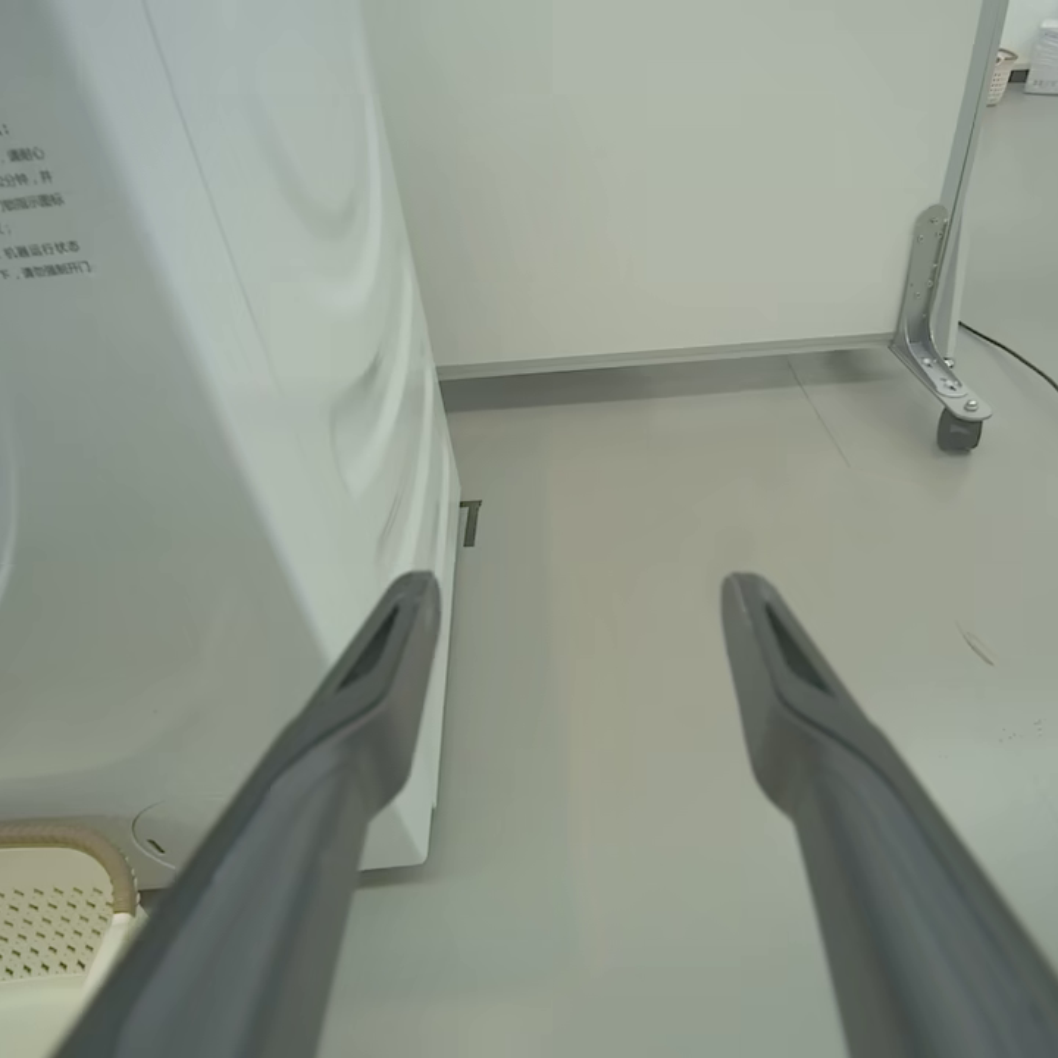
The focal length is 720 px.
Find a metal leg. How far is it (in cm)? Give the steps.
Location: (914, 343)
Endpoints: (913, 239), (954, 450)
Apparent size = sqrt((954 - 913)**2 + (450 - 239)**2) = 215 px
True size ~ 25.3 cm
Distance from the camera = focal length * true size / apparent size = 720 * 25.3 / 215 = 84.7 cm
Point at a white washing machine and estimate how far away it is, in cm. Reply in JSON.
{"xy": [40, 210], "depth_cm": 20.7}
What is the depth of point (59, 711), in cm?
35.0
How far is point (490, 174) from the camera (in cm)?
76.3
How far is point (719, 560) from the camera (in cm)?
72.3
